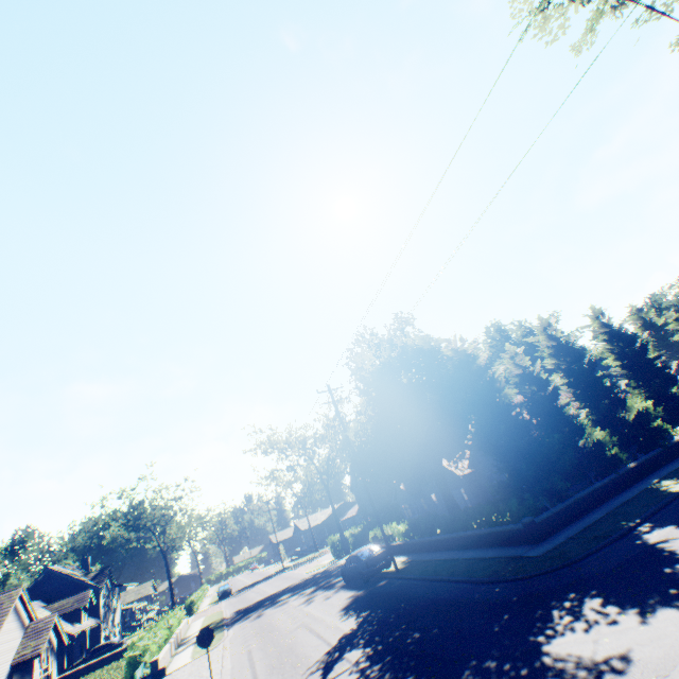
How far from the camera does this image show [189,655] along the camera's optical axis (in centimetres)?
2033

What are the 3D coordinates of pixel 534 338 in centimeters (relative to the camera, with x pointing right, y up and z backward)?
(1401, 4, -2444)

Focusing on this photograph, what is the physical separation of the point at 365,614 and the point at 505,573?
6.29m

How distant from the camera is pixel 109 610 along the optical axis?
44250mm

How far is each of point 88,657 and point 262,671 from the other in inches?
1388

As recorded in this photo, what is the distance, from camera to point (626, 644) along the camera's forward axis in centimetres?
624

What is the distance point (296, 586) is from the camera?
3095cm

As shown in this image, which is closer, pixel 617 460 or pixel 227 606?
pixel 617 460

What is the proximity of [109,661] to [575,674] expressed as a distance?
140 ft

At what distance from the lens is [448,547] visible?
19578 mm

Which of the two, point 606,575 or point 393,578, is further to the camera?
point 393,578

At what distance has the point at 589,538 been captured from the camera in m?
12.1

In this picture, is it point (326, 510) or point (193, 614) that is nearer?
point (193, 614)

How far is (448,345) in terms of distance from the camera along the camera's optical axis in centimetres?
2084

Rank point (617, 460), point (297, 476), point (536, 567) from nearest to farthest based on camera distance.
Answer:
point (536, 567), point (617, 460), point (297, 476)

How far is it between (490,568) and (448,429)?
28.4 ft

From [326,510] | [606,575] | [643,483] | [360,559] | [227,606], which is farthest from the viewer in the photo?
[326,510]

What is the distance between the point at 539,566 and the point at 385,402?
34.3 feet

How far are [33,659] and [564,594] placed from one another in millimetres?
34223

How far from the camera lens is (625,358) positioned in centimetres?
2500

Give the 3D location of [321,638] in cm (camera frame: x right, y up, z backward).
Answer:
(-70, -1201, -1366)

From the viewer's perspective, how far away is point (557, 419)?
19281 mm

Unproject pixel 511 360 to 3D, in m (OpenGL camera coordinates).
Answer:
(11.06, -1.33, -21.78)
